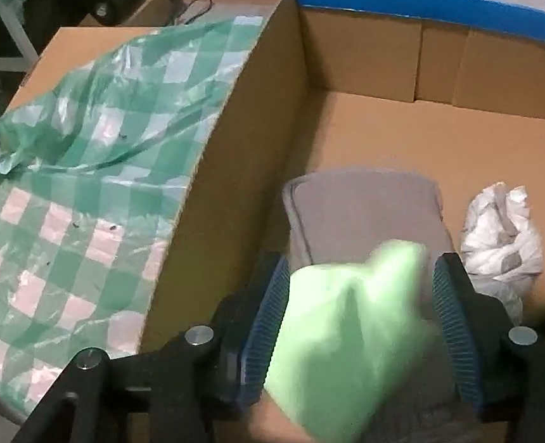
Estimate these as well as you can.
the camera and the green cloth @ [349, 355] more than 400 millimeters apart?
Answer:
No
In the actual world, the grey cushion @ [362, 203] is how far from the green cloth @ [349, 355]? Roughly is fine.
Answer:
Approximately 110 millimeters
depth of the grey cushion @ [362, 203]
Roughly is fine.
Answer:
Approximately 244 millimeters
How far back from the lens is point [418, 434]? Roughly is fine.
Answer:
Approximately 153 millimeters
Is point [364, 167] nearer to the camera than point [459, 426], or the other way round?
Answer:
Point [459, 426]
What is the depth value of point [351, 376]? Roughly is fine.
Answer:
Approximately 162 millimeters
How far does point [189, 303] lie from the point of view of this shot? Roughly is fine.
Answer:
Approximately 185 millimeters
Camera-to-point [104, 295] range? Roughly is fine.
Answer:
Approximately 288 millimeters
